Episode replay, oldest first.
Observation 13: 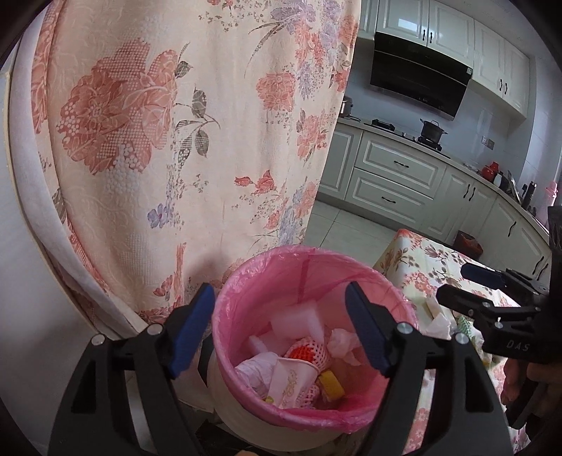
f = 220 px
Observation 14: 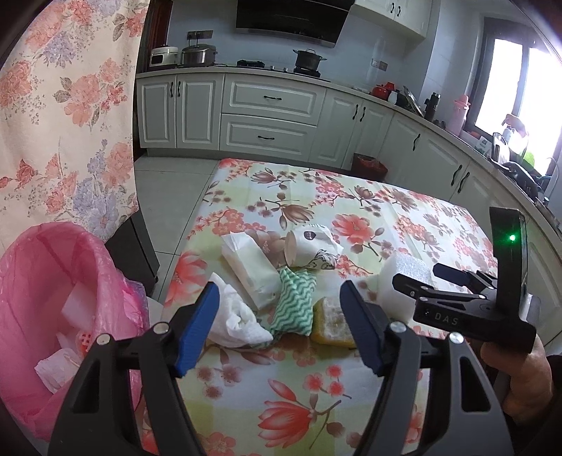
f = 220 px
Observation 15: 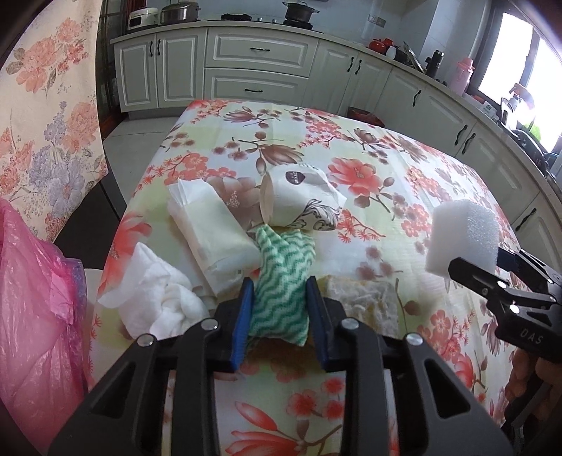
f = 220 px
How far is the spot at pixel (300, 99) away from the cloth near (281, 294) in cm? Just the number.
164.6
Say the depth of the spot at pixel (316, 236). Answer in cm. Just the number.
19.2
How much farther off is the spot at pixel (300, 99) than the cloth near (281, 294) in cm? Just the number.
128.3
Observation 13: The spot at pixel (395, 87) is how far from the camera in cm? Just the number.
148.6
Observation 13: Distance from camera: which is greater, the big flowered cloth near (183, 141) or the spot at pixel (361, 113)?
spot at pixel (361, 113)
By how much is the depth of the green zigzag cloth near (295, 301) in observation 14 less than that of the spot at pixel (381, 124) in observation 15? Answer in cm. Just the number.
113.2
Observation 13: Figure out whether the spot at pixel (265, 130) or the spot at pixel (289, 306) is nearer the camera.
spot at pixel (265, 130)
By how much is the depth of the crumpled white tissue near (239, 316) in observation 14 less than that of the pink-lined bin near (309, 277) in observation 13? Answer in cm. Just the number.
15.6
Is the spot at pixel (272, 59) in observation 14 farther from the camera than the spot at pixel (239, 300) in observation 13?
Yes
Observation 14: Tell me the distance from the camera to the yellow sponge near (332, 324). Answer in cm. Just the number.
19.3
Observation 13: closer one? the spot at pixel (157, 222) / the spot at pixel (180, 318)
spot at pixel (180, 318)
